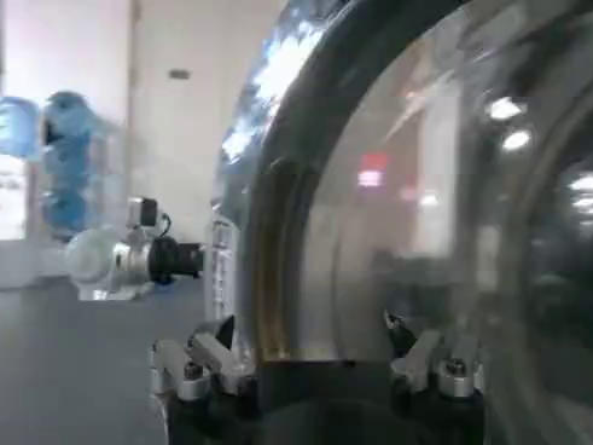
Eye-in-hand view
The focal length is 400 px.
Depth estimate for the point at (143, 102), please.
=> Roughly 3.00 metres.
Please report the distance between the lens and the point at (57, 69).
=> It's 2.84 metres away.
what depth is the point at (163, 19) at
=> The camera is 3.00 metres from the point at (163, 19).
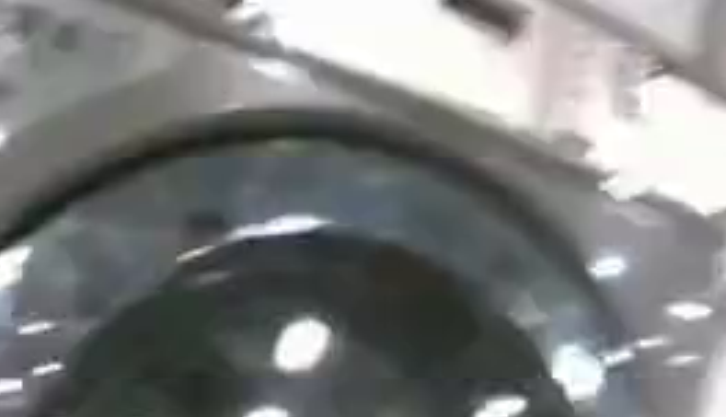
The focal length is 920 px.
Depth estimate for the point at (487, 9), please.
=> Roughly 0.66 metres.
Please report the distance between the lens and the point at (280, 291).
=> It's 0.63 metres away.
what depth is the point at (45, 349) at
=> The camera is 0.53 metres from the point at (45, 349).
